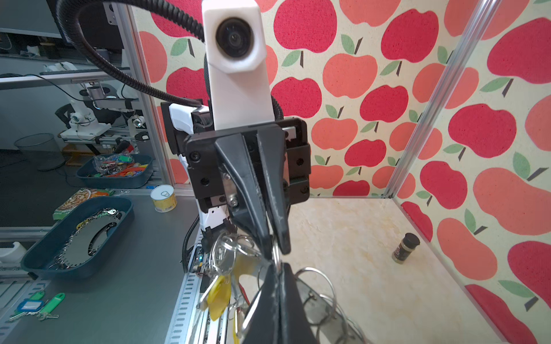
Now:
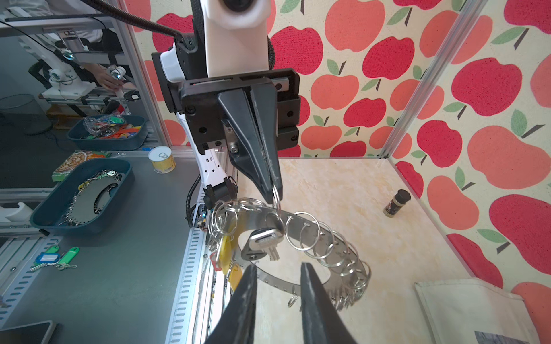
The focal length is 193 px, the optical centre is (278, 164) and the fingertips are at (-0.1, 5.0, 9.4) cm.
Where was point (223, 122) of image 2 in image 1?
[221, 172]
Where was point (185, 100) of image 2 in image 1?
[190, 146]
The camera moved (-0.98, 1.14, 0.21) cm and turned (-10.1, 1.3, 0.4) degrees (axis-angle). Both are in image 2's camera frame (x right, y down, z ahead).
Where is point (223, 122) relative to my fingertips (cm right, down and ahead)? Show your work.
Same point in image 1: (221, 172)
Lens distortion: small, but non-square pixels can throw off triangulation
Depth by eye ≈ 15.5 cm
Right of the camera ≈ -4.4 cm
Down from the camera ≈ -3.1 cm
From the fingertips = (right, down, depth) - fingertips = (-4.4, -3.1, 15.5) - (-0.1, 5.0, 9.4) = (-4.3, -8.1, 6.1) cm
Between the fingers? no
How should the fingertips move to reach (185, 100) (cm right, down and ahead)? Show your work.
Same point in image 1: (190, 146)
Lens distortion: small, but non-square pixels can throw off triangulation
Depth by eye ≈ 14.0 cm
Right of the camera ≈ -6.8 cm
Down from the camera ≈ -4.3 cm
From the fingertips = (right, down, depth) - fingertips = (-6.8, -4.3, 14.0) - (-0.1, 5.0, 9.4) = (-6.7, -9.3, 4.6) cm
Between the fingers? no
